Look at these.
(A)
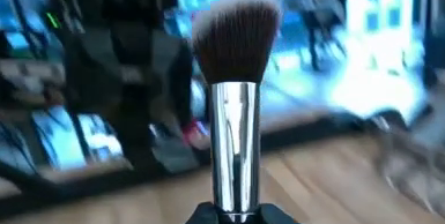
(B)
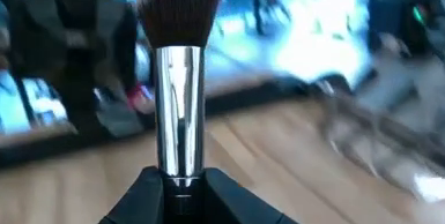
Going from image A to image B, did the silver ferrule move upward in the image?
yes
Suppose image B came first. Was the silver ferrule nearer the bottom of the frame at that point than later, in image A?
no
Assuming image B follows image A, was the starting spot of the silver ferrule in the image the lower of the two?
yes
